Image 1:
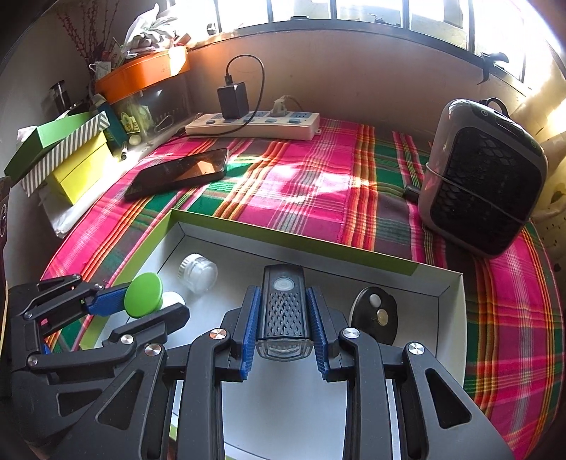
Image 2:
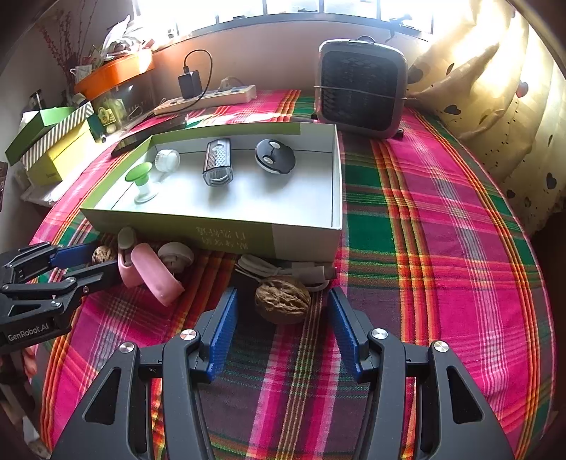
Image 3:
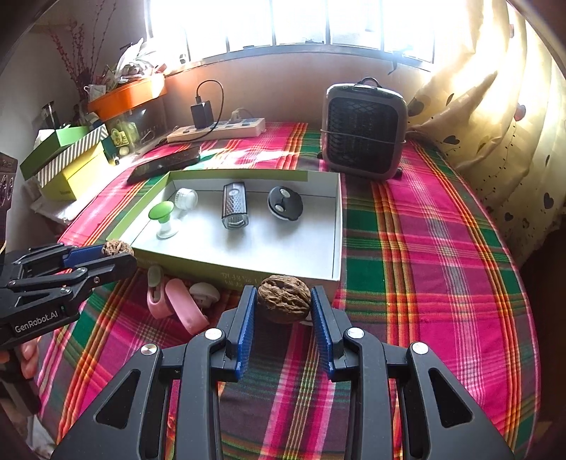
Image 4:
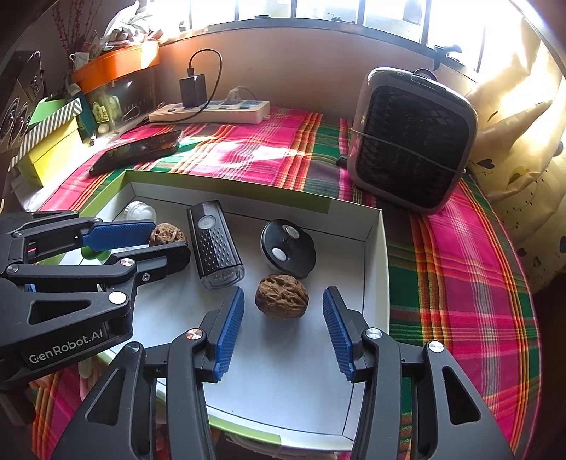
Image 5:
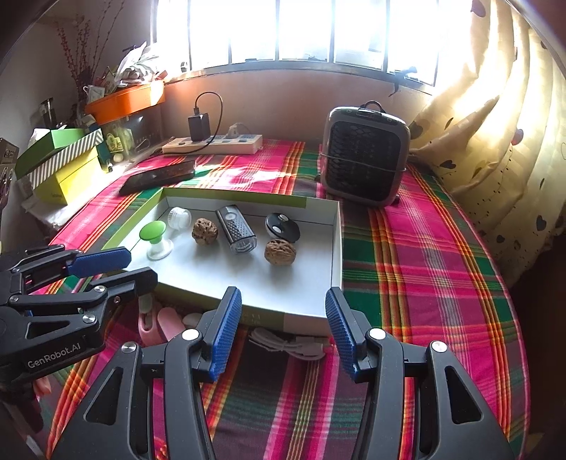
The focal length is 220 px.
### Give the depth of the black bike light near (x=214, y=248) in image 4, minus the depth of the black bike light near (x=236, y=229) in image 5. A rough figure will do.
-90 mm

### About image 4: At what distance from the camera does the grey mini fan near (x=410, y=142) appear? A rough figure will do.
approx. 151 mm

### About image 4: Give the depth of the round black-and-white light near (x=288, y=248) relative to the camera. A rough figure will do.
approx. 139 mm

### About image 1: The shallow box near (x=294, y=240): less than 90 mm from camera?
no

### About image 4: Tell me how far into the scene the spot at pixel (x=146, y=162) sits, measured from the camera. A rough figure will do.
approx. 252 mm

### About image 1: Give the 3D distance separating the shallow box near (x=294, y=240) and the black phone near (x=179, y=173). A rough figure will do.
approx. 210 mm

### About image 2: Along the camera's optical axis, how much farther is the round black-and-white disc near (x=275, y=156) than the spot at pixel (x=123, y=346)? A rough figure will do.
approx. 135 mm

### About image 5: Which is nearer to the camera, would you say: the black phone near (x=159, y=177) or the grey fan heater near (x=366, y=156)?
the grey fan heater

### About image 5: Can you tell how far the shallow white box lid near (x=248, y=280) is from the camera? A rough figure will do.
approx. 203 mm

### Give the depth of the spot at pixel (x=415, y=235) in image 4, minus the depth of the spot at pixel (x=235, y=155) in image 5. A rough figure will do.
-268 mm

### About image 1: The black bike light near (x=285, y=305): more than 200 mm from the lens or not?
no

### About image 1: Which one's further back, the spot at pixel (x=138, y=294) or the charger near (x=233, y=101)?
the charger near (x=233, y=101)

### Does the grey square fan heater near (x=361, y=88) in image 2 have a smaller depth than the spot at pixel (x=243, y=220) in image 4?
no

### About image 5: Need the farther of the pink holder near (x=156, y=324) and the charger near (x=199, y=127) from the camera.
the charger

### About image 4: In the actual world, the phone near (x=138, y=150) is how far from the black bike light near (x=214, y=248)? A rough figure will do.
approx. 251 mm

